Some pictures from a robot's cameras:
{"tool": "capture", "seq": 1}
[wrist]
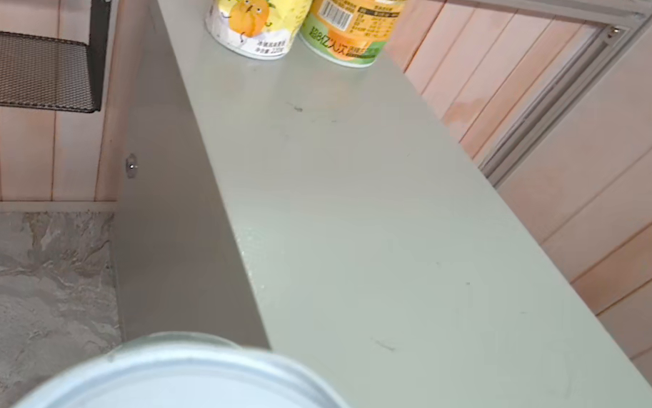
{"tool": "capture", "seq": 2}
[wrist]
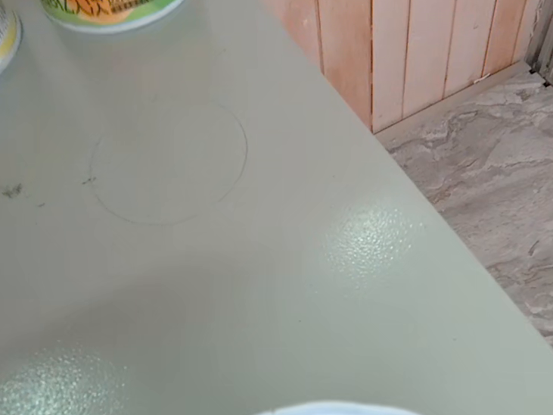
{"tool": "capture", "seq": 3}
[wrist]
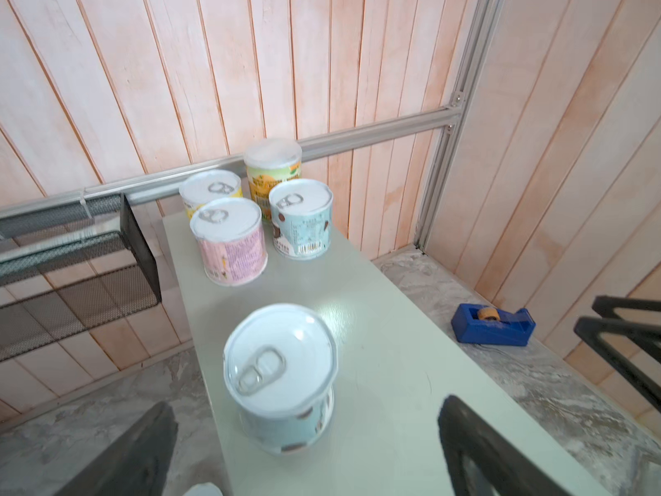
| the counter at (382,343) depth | 10.2 inches |
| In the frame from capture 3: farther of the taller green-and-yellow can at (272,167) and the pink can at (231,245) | the taller green-and-yellow can |
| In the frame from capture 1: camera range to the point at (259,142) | 12.3 inches |
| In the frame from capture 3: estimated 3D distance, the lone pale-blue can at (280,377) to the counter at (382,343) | 4.7 inches |
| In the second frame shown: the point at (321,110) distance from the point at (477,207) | 17.5 inches |
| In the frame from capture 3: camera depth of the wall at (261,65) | 18.4 inches |
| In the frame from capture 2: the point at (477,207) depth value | 23.3 inches |
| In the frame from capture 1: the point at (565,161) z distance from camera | 36.5 inches |
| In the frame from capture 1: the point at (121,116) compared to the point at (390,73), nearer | the point at (390,73) |
